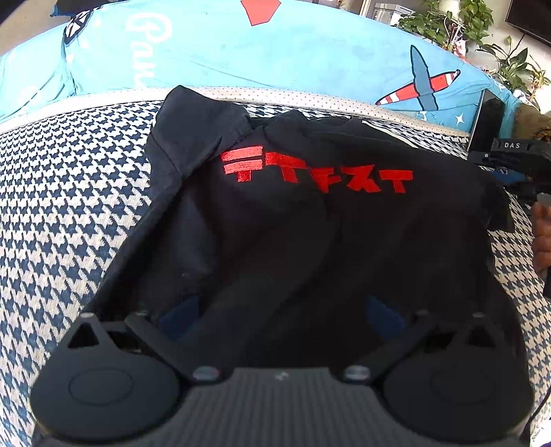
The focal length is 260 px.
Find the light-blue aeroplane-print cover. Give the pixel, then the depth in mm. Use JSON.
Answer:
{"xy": [276, 58], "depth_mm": 329}

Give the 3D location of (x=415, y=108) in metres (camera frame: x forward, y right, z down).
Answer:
(0.386, 0.250, -0.241)

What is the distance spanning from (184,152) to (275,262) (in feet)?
0.384

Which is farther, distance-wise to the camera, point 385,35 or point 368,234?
point 385,35

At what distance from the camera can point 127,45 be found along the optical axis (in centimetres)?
26.8

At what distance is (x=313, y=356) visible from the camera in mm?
151

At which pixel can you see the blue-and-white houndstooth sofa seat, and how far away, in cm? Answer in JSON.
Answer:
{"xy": [62, 193], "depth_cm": 20.1}

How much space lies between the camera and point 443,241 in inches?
8.78

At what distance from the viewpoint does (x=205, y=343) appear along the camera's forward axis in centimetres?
14.3

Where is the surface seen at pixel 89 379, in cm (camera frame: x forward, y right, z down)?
(4.7, -5.2, 3.9)

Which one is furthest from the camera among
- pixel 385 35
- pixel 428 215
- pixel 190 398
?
pixel 385 35

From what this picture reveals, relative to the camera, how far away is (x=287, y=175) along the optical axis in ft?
0.720

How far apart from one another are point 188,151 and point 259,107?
0.623 feet

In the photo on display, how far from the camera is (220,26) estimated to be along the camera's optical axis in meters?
0.284

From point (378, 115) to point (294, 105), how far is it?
5.70 inches

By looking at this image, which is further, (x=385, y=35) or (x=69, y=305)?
(x=385, y=35)

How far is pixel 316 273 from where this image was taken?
0.598ft

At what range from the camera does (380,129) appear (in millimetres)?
352

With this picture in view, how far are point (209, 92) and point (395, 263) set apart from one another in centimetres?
34.0
